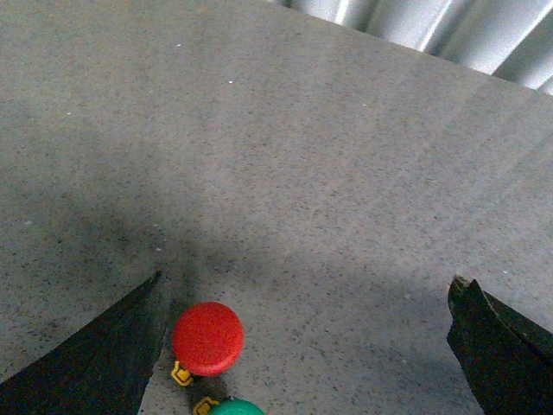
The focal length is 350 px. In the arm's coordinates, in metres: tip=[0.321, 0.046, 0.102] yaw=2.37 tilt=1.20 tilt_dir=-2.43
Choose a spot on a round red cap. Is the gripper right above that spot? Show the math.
Round red cap: at (208, 335)
Spot straight below the gripper: (225, 394)
Offset right in the image ~ -0.021 m
Offset up in the image ~ 0.014 m
Image right, in the arm's axes = (cos(yaw), sin(yaw)) = (cos(2.37), sin(2.37)) = (-0.717, 0.697)
Image up, in the arm's axes = (-sin(yaw), cos(yaw)) = (-0.697, -0.717)
Move = offset right * image right + offset up * image up = -0.021 * (-0.717, 0.697) + 0.014 * (-0.697, -0.717) = (0.005, -0.025) m
Target = tip + move = (0.321, 0.046) + (0.005, -0.025) = (0.326, 0.021) m
Length of the move = sqrt(0.005**2 + (-0.025)**2) = 0.025 m
Lined up (within 0.02 m)? 0.025 >= 0.02, so no
